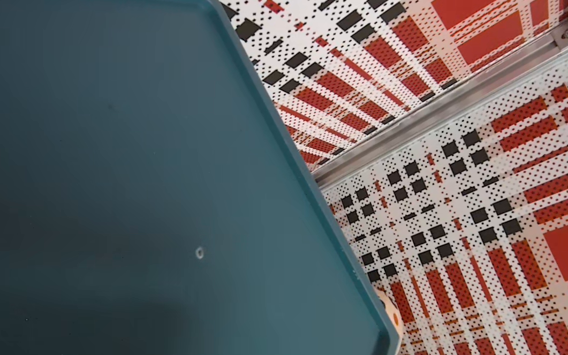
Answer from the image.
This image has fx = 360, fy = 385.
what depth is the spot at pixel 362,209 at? 67 cm
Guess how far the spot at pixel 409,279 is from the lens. 61 cm
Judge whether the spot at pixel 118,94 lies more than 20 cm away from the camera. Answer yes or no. No
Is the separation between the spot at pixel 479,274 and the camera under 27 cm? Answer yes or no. No
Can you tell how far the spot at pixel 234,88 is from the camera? 17 cm
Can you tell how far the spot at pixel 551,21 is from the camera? 47 cm
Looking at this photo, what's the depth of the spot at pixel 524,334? 51 cm
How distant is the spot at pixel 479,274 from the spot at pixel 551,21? 34 cm
